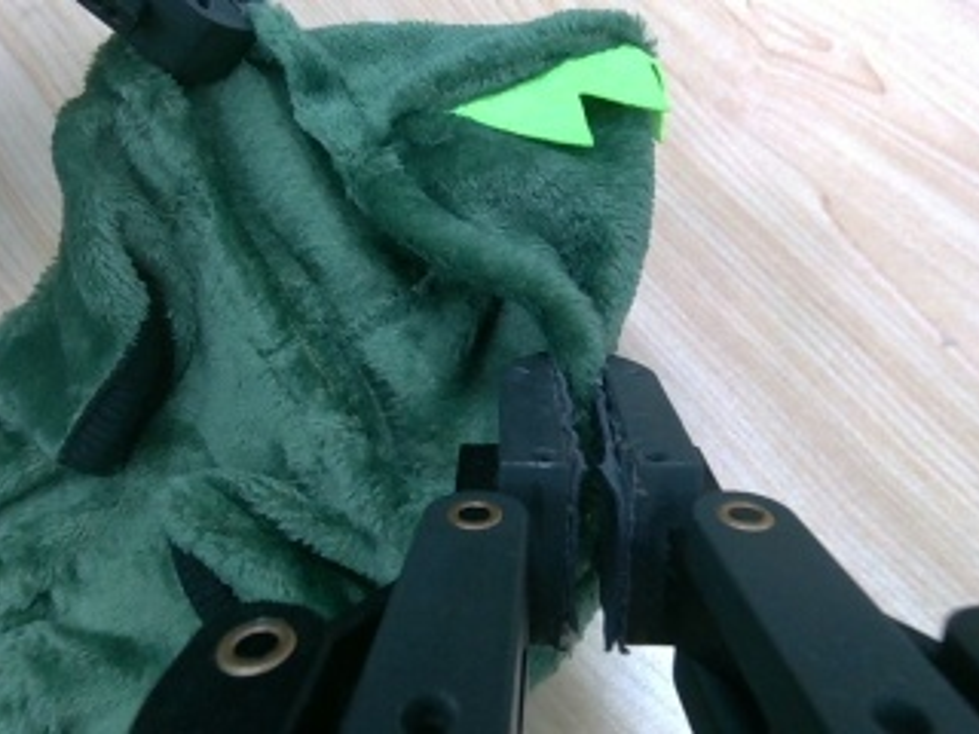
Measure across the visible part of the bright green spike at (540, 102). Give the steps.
Real size ≈ 3.2 cm
Endpoints: (454, 110), (664, 91)
Size in pixels = √((664 − 454)² + (110 − 91)²) = 211 px
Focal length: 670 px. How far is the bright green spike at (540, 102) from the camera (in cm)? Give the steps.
Distance from the camera = focal length × real size ÷ size in pixels = 670 × 3.2 ÷ 211 = 10.2 cm
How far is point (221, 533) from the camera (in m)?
0.106
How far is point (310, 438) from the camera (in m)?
0.107
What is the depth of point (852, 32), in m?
0.240
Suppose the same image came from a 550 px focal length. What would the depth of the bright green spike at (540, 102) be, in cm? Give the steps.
Distance from the camera = focal length × real size ÷ size in pixels = 550 × 3.2 ÷ 211 = 8.3 cm
